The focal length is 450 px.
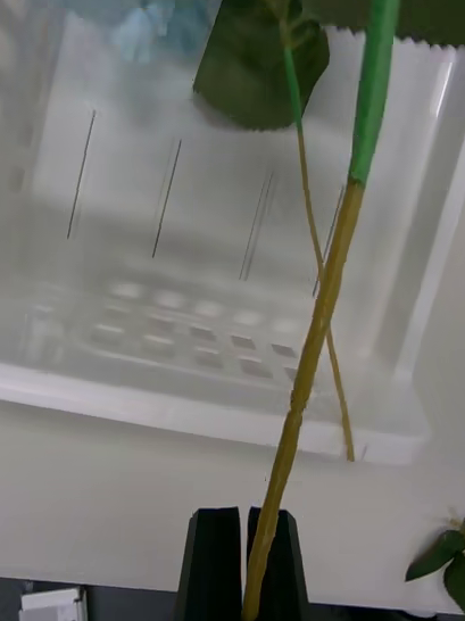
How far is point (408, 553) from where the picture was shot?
0.359 metres

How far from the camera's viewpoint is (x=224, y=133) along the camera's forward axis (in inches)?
10.52

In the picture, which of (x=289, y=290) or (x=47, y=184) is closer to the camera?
(x=47, y=184)

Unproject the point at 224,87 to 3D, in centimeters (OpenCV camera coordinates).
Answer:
(-0.5, -13.0, 25.4)

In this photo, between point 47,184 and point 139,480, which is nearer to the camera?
point 47,184

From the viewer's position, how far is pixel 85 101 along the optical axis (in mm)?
250

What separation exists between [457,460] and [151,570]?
24.8 cm

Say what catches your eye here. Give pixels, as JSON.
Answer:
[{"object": "blue flower", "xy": [310, 346]}]

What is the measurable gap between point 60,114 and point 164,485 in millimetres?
248

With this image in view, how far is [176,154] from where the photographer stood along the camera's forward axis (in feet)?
0.869

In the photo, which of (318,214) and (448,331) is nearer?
(318,214)

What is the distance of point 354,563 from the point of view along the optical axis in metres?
0.354

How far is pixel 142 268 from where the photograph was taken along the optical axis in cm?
27.4

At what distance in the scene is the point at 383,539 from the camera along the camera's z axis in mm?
353

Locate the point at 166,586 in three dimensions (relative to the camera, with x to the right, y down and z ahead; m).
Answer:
(-0.049, 0.204, 0.334)

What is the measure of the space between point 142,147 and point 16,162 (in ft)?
0.225

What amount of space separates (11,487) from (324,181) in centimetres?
28.8

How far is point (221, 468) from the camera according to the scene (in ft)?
1.052
